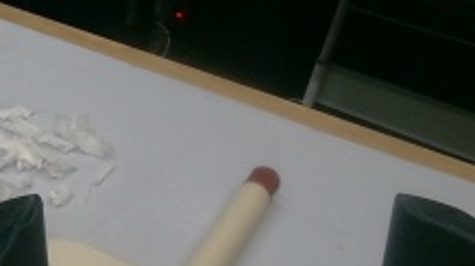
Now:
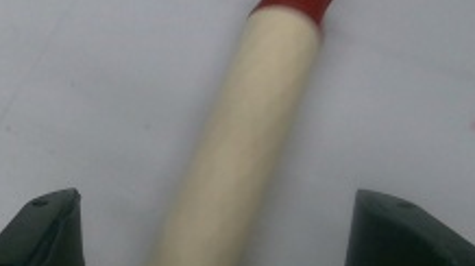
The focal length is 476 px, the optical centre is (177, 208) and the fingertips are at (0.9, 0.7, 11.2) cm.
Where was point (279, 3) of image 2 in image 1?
[255, 181]
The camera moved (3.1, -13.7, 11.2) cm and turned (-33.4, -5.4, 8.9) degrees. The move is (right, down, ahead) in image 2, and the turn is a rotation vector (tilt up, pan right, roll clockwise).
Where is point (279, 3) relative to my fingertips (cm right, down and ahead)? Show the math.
In image 1: (255, 181)
Lens distortion: small
With the camera's turn undone = (255, 181) rotated by (33.4, 5.4, -8.9) degrees = (297, -171)
Shift in y = -171 − 3 = -174 px
Pixels from centre = -171 − 208 = -379 px
Depth = (focal length × move down − pixels from centre × move ahead) ÷ shift = (476 × (-13.7) − (-379) × 11.2) ÷ (-174) = (-6521.2 − (-4244.8)) ÷ (-174) = -2276.4 ÷ (-174) = 13.1 cm
Right of the camera = (x − centre x) × depth ÷ focal length = (279 − 177) × 13.1 ÷ 476 = 2.8 cm
Down from the camera = (y − centre y) × depth ÷ focal length = (3 − 208) × 13.1 ÷ 476 = -5.6 cm
Offset = (right, down, depth) − fingertips = (2.8, -5.6, 13.1) − (0.9, 0.7, 11.2) = (1.9, -6.3, 1.9) cm
Would closing now pinch that exact spot? no
